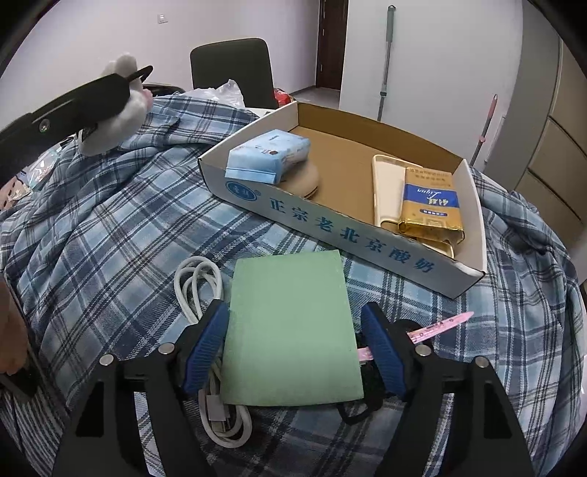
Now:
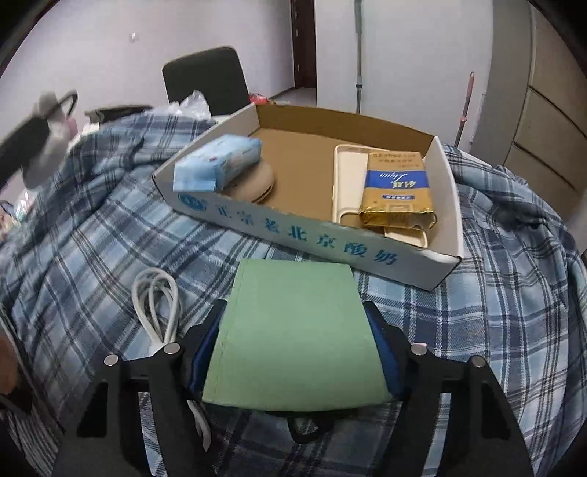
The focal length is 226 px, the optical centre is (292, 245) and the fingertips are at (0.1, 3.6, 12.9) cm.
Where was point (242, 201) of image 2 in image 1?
[300, 198]
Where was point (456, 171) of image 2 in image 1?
[479, 193]
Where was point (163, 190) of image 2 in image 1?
[207, 175]
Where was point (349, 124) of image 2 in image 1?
[386, 135]
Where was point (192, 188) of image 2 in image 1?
[247, 178]
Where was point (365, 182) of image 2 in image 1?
[404, 195]
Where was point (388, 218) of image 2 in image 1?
[423, 230]
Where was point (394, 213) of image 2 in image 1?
[430, 227]
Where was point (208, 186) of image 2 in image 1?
[267, 178]
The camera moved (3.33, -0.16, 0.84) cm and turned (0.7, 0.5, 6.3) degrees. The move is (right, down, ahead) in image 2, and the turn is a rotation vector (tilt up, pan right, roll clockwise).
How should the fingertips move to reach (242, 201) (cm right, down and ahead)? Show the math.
In image 1: (300, 198)
Lens distortion: small
Corrected for the turn = (300, 198) rotated by (-0.7, -0.5, -6.3) degrees = (293, 200)
Parallax in x = 293 - 242 = 51 px
Pixels from centre = 293 - 292 = 1 px
Depth = (focal length · move right - pixels from centre · move ahead) / parallax = (226 · 3.33 - 1 · 0.84) / 51 = (752.58 - 0.84) / 51 = 751.74 / 51 = 14.7 cm
Right of the camera = (x - centre x) · depth / focal length = (242 - 292) · 14.7 / 226 = -3.3 cm
Down from the camera = (y - centre y) · depth / focal length = (201 - 245) · 14.7 / 226 = -2.9 cm
Offset = (right, down, depth) - fingertips = (-3.3, -2.9, 14.7) - (0.1, 3.6, 12.9) = (-3.4, -6.5, 1.8) cm
If I closed now, would that point be between the fingertips? no
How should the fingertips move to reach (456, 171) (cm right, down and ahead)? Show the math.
In image 1: (479, 193)
Lens distortion: too large to triangulate
Estimated depth ≈ 19.8 cm
Right of the camera ≈ 18.8 cm
Down from the camera ≈ -8.5 cm
Offset = (right, down, depth) - fingertips = (18.8, -8.5, 19.8) - (0.1, 3.6, 12.9) = (18.7, -12.1, 6.9) cm
If I closed now, would that point be between the fingertips? no
